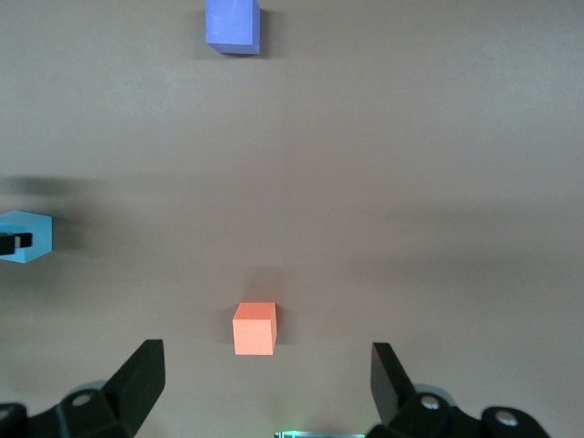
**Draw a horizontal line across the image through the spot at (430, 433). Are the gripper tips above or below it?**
above

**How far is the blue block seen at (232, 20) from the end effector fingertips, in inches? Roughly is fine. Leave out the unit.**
17

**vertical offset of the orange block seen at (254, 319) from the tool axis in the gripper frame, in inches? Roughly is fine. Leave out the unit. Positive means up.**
-6

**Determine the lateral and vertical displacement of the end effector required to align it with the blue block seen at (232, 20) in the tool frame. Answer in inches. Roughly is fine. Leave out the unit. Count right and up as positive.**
(-3, 11)

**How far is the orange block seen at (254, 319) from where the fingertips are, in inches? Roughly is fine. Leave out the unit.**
16

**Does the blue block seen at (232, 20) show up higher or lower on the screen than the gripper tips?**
higher

